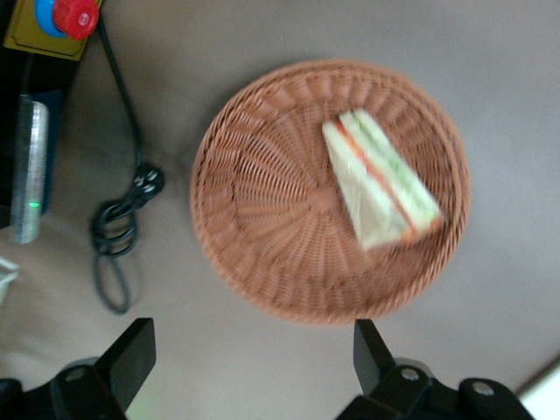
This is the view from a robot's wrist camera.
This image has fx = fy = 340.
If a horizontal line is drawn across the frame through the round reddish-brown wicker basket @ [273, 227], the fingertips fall below it.
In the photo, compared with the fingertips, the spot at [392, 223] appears higher.
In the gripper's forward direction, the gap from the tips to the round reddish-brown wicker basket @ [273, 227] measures 25.4 cm.
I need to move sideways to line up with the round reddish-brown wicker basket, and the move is 0.3 cm to the right.
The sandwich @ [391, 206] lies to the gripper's right.
